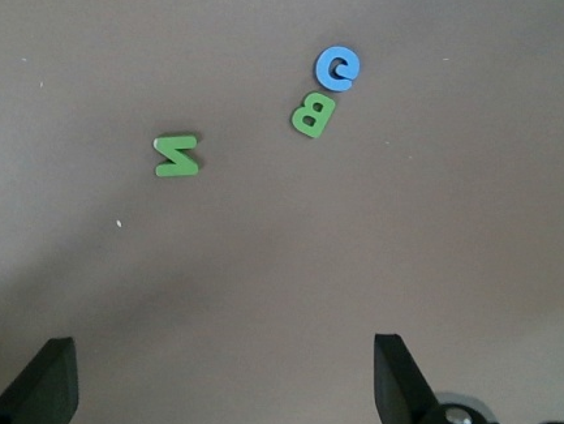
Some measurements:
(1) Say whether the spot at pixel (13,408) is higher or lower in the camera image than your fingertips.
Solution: Lower.
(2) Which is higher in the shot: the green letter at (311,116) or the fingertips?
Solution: The green letter at (311,116).
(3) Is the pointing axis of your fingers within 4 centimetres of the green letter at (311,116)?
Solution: No.
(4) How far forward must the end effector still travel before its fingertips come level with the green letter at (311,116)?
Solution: 8.5 inches.
